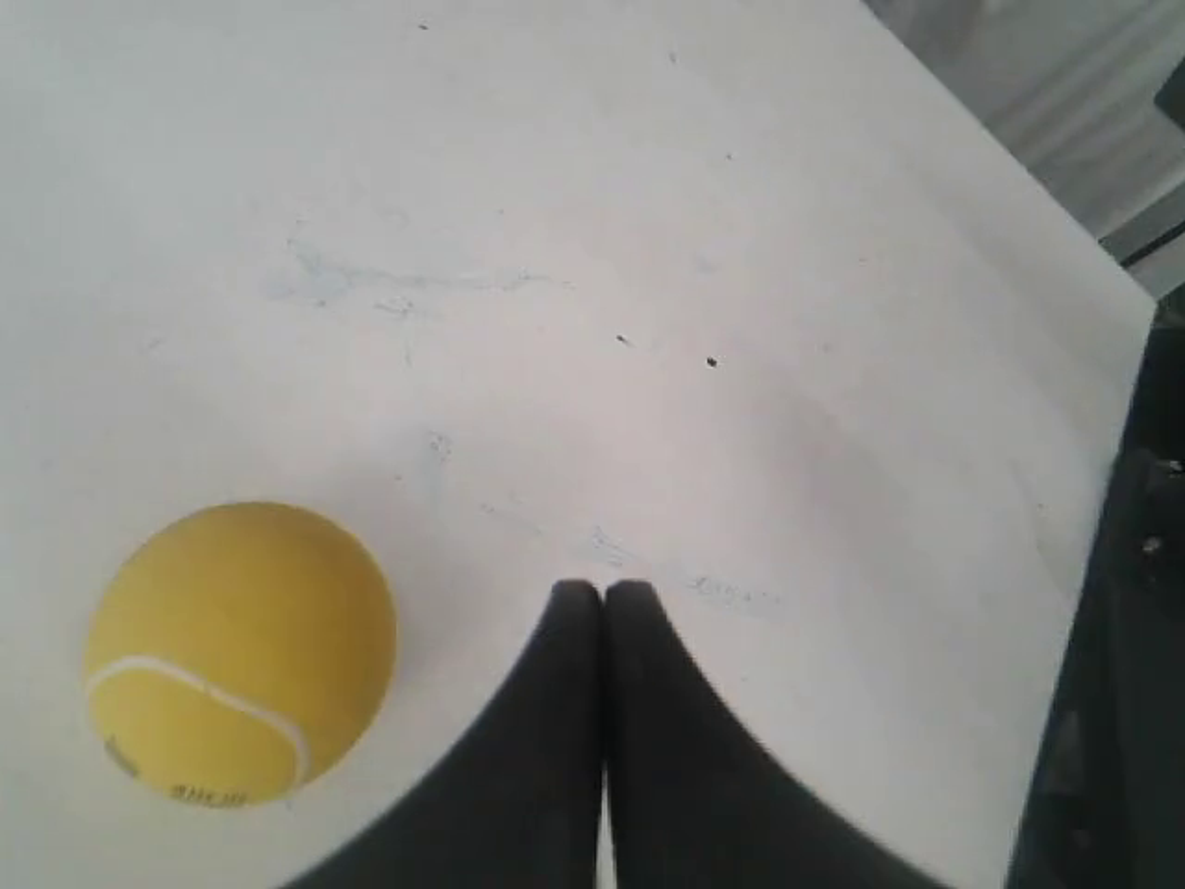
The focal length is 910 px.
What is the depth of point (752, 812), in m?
0.069
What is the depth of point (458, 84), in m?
0.383
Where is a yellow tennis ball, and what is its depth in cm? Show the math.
Position in the image: (239, 652)
Edge pixels: (107, 587), (372, 719)
Size in pixels = sqrt((372 - 107)^2 + (719 - 587)^2) = 296 px
Physical size: about 5.4 cm
Depth = focal length * physical size / size in pixels = 910 * 5.4 / 296 = 16.6 cm
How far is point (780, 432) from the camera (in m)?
0.351
